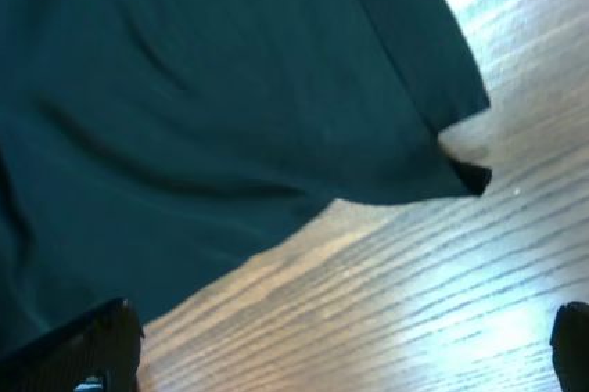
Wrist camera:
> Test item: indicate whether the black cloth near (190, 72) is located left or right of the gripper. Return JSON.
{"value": "left"}
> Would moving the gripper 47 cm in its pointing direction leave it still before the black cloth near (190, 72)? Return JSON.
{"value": false}
